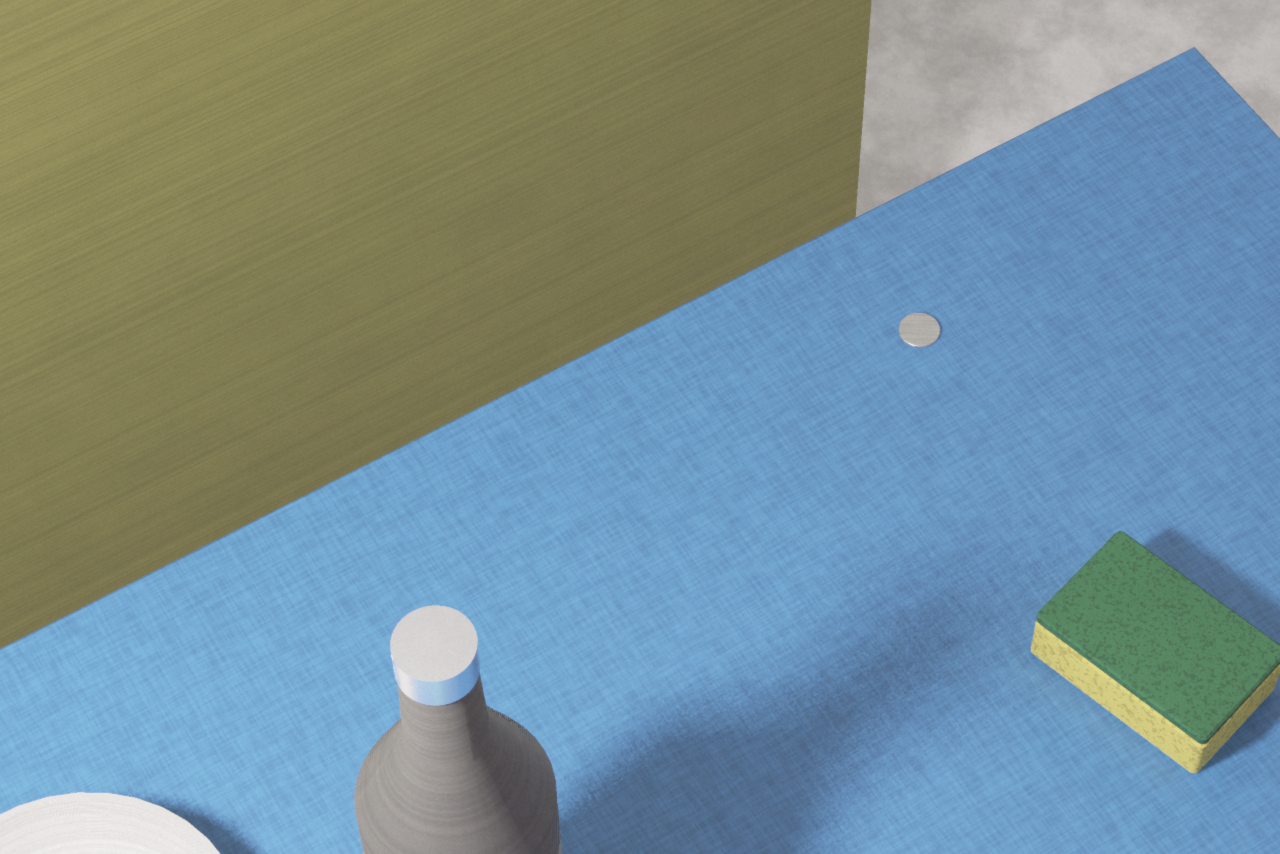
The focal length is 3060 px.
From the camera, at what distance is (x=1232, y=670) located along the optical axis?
1.342 metres

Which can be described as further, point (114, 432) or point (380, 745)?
point (114, 432)

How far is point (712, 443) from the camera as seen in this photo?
1452 mm

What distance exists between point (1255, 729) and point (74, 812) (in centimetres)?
52.0

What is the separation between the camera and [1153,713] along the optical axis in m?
1.340

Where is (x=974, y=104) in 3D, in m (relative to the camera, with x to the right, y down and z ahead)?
(0.268, -0.258, 2.447)

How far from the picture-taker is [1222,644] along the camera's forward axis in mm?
1349

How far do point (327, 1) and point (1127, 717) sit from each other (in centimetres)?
60.5

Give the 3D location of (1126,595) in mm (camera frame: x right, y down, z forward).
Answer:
(217, 75, 1364)

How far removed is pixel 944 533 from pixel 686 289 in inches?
26.73

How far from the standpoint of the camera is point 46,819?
4.253ft

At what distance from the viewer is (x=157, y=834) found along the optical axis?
1297mm

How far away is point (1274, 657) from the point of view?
52.96 inches

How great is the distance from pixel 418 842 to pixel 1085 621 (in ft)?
1.228

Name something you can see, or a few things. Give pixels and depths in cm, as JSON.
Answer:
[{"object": "coin", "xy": [919, 330], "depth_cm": 148.4}]

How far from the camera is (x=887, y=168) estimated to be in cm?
241.3

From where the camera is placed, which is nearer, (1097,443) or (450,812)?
(450,812)

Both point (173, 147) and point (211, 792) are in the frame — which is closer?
point (211, 792)
